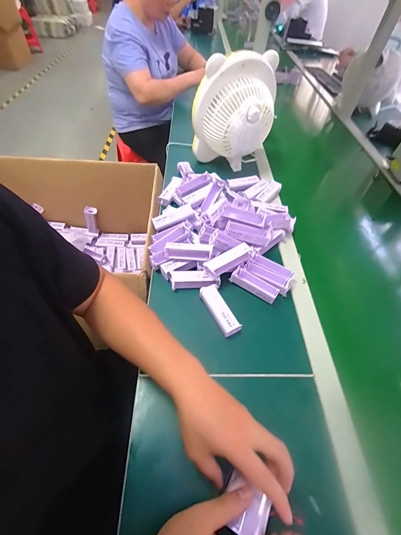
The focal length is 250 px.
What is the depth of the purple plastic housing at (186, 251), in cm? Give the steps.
Edges: (164, 250), (212, 252)
True size ≈ 10.0 cm
Size in pixels = sqrt((212 - 164)^2 + (252 - 250)^2) = 48 px
Distance = focal length * true size / size in pixels = 250 * 10.0 / 48 = 52.1 cm
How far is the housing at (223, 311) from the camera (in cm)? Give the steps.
Edges: (205, 286), (235, 334)
True size ≈ 10.8 cm
Size in pixels = sqrt((235 - 205)^2 + (334 - 286)^2) = 57 px
Distance = focal length * true size / size in pixels = 250 * 10.8 / 57 = 47.4 cm
